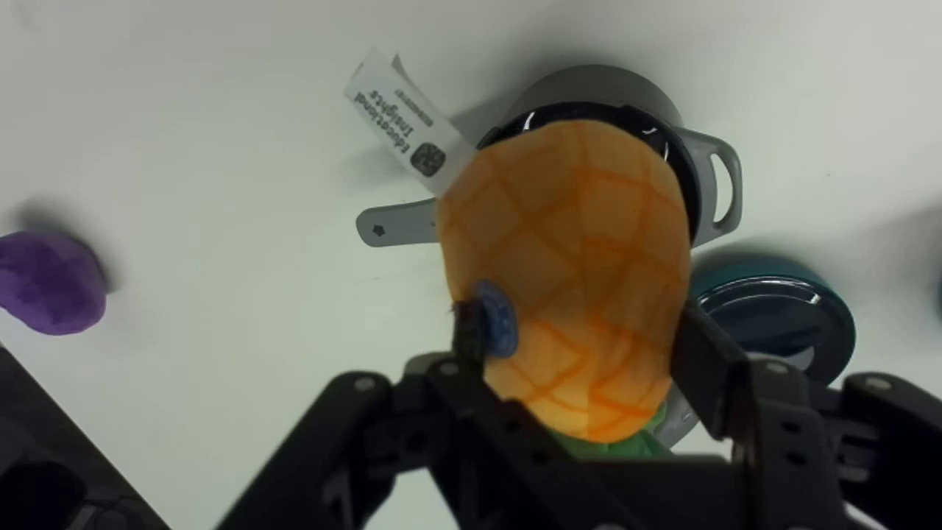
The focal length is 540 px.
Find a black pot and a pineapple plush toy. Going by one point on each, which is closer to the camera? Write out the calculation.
Black pot: at (601, 87), depth ≈ 25.6 cm
Pineapple plush toy: at (570, 273), depth ≈ 14.8 cm
Depths: 14.8 < 25.6
Answer: pineapple plush toy
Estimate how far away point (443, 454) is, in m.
0.12
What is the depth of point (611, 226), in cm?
15.1
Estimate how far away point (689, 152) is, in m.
0.24
